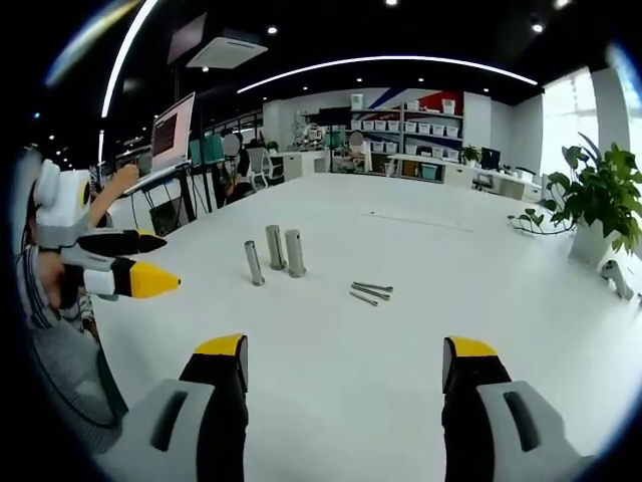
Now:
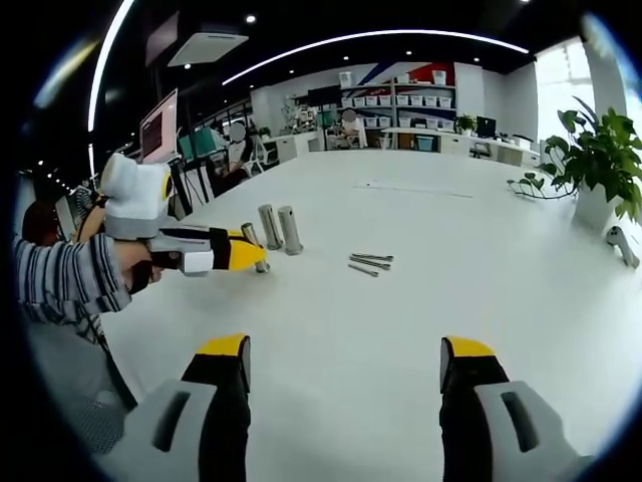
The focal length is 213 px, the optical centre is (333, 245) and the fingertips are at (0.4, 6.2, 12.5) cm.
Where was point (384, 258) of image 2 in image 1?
[385, 288]
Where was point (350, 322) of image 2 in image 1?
[349, 348]
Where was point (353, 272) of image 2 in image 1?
[354, 300]
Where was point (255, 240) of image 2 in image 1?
[255, 258]
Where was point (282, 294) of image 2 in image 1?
[283, 313]
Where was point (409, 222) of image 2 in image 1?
[410, 253]
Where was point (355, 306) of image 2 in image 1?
[354, 333]
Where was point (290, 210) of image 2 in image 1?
[297, 234]
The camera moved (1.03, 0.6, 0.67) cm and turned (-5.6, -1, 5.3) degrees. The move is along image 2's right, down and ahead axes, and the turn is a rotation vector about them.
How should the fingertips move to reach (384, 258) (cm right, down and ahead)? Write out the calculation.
Match in image 1: (385, 288)
Lens distortion: small
Corrected for the turn = (385, 288) rotated by (5.6, 1, -5.3) degrees = (391, 262)
Shift in x = 391 − 384 = 7 px, too small to triangulate
Estimated depth ≈ 25.6 cm
Right of the camera ≈ 6.3 cm
Down from the camera ≈ 1.6 cm
Offset = (right, down, depth) − fingertips = (6.3, 1.6, 25.6) − (0.4, 6.2, 12.5) = (5.9, -4.6, 13.1) cm
Would the fingertips close on that exact spot? no
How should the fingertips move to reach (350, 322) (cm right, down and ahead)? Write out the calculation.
Match in image 1: (349, 348)
Lens distortion: too large to triangulate
Estimated depth ≈ 18.6 cm
Right of the camera ≈ 1.6 cm
Down from the camera ≈ 7.1 cm
Offset = (right, down, depth) − fingertips = (1.6, 7.1, 18.6) − (0.4, 6.2, 12.5) = (1.2, 0.9, 6.1) cm
Would the fingertips close on that exact spot? no
